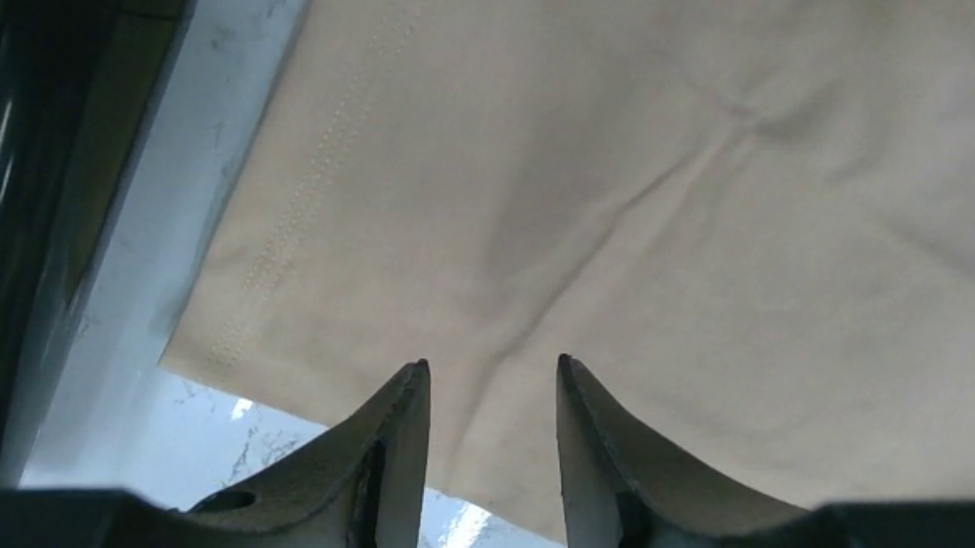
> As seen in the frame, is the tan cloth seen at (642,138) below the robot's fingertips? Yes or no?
No
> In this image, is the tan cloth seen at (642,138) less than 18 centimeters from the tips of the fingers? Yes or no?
Yes
